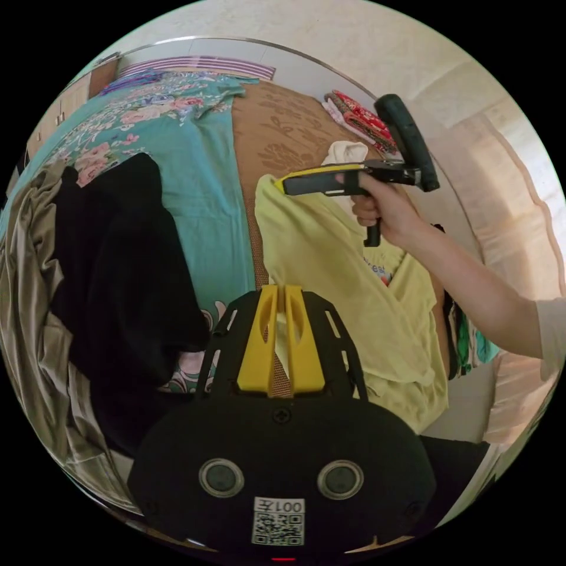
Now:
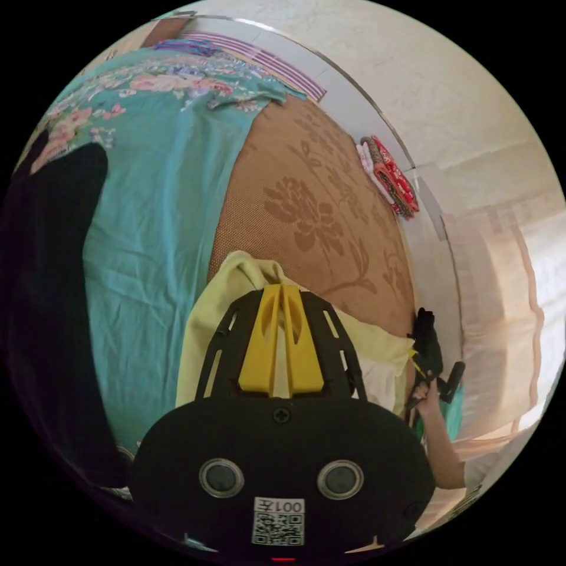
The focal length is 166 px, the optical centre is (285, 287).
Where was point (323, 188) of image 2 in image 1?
[301, 144]
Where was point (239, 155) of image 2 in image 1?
[234, 140]
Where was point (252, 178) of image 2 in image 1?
[248, 150]
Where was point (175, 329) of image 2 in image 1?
[233, 226]
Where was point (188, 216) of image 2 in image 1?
[221, 175]
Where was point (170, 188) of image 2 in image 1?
[204, 165]
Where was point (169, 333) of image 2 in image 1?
[230, 229]
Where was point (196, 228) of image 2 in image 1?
[228, 180]
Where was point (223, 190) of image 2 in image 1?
[234, 160]
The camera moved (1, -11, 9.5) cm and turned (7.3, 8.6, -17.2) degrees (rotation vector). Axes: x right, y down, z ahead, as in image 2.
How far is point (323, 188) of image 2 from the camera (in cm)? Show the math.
Match in image 1: (301, 144)
Lens distortion: too large to triangulate
Depth ≈ 32.8 cm
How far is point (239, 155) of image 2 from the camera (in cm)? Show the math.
Match in image 1: (234, 140)
Lens distortion: too large to triangulate
Depth ≈ 19.1 cm
